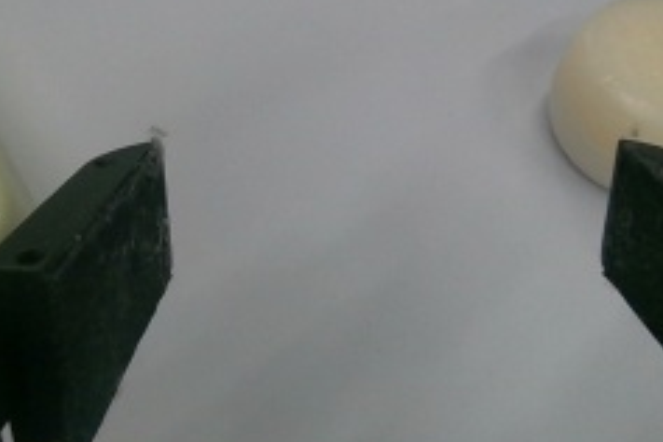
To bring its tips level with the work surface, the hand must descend 6.5 cm.
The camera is 16.1 cm above the work surface.
